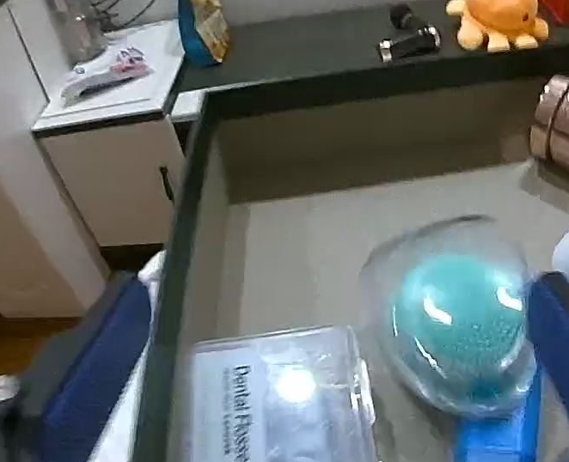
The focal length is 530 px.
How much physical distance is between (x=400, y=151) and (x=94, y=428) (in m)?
0.21

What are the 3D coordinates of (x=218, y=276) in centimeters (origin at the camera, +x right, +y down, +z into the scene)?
(-2.8, 2.0, 22.6)

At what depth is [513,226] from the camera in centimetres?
22.6

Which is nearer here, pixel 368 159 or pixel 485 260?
pixel 485 260

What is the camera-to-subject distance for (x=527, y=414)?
0.15 metres

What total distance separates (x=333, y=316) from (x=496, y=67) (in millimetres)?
143

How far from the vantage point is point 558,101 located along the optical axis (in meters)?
0.22

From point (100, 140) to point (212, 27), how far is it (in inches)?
13.07

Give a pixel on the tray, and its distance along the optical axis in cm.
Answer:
(167, 254), 18.4 cm

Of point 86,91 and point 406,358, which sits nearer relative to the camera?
point 406,358

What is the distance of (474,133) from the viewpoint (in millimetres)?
254

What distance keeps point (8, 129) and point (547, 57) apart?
937mm

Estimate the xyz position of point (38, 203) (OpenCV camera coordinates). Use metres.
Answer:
(-0.494, -0.037, 0.985)

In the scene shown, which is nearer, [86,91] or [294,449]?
[294,449]

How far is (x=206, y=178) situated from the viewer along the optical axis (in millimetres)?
237

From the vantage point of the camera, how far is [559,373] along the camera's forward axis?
0.09 meters

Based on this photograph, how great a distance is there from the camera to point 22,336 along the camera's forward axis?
1.17 metres

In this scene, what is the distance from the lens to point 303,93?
0.25m
